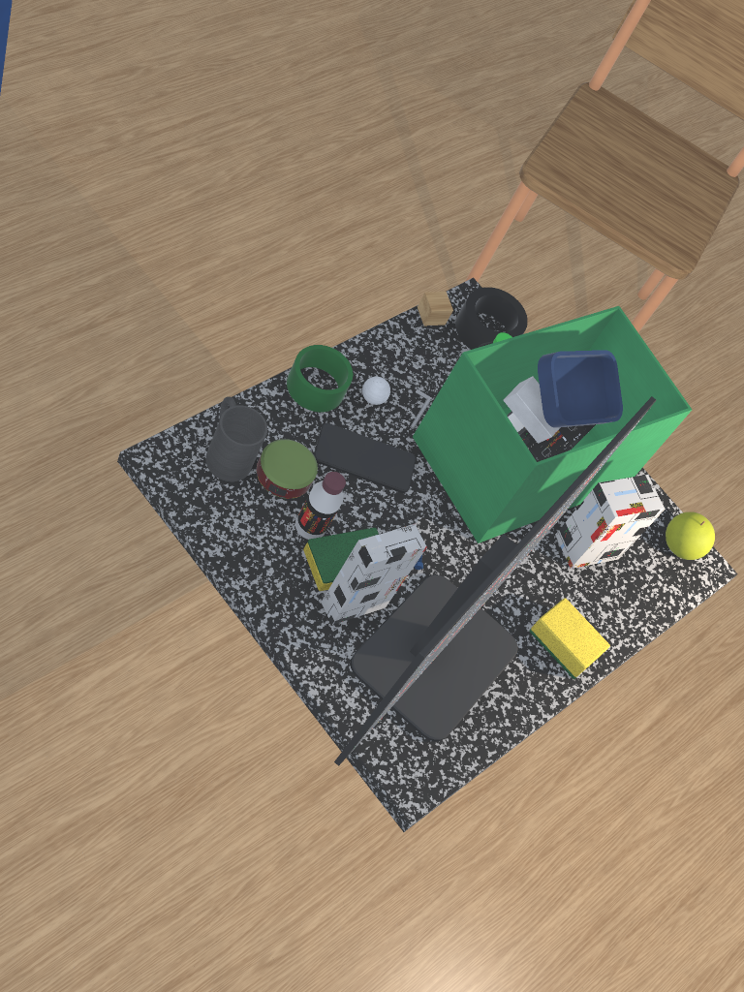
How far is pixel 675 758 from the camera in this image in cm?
299.8

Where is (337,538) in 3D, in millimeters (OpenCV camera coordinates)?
(-49, 60, 2025)

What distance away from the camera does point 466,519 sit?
2140 millimetres

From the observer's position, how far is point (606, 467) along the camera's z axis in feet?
7.00

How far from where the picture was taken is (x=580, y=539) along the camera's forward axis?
212.3 centimetres

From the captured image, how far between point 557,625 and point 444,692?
203 mm

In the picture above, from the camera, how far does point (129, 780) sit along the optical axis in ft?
8.57

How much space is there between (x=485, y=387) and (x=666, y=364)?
170.8 cm

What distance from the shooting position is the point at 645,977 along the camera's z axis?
8.926 feet

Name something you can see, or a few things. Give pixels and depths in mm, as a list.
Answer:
- box [530, 409]: 2072 mm

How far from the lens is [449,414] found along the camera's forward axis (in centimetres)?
209.7

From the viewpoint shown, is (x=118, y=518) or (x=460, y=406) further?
(x=118, y=518)

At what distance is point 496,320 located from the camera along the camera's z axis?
238.2 cm

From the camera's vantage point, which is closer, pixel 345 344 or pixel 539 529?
pixel 539 529

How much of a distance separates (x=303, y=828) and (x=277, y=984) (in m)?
0.29

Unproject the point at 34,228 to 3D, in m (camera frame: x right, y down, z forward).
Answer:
(-0.758, -0.601, 3.206)

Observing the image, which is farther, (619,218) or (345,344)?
(619,218)

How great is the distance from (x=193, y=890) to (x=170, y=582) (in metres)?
0.62
